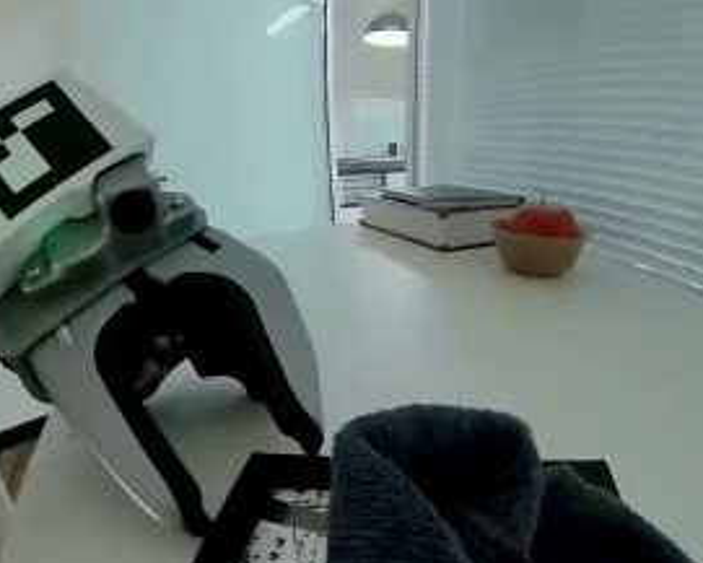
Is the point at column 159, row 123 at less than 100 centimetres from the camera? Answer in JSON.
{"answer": false}
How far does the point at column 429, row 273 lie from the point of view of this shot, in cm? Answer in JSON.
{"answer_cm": 43.6}
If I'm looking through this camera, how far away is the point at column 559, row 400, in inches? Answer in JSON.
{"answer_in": 7.5}
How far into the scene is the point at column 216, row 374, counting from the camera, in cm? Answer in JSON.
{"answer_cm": 23.7}
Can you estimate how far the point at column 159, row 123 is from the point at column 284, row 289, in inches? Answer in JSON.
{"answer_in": 73.2}
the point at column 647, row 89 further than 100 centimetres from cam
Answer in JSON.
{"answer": false}
